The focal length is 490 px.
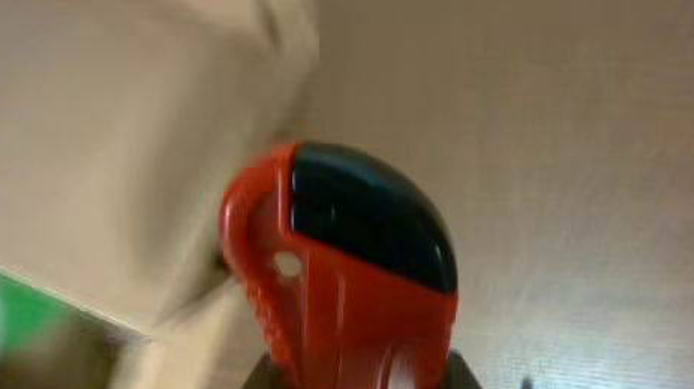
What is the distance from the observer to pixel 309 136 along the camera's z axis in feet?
0.86

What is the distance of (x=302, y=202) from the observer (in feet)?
0.23

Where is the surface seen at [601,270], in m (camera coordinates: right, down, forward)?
(0.133, 0.039, 0.248)

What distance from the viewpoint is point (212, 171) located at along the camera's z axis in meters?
0.20

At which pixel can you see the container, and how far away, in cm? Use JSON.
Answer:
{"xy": [66, 153], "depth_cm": 19.4}

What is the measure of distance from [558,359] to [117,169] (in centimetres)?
23.3

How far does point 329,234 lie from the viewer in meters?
0.07

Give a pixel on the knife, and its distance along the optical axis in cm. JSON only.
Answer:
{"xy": [344, 308], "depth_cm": 7.1}

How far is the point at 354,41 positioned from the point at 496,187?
0.352ft

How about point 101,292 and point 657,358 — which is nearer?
point 101,292

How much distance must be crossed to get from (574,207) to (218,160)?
17.8 cm

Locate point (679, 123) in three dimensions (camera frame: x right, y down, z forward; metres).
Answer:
(0.168, -0.036, 0.237)

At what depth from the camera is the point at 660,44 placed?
9.27 inches

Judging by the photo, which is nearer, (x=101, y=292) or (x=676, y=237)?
(x=101, y=292)

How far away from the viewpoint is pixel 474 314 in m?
0.26

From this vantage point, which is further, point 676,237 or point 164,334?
point 676,237

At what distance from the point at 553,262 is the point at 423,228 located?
0.679 feet

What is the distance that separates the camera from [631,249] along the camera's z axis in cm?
24.5

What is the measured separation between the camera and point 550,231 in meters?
0.25
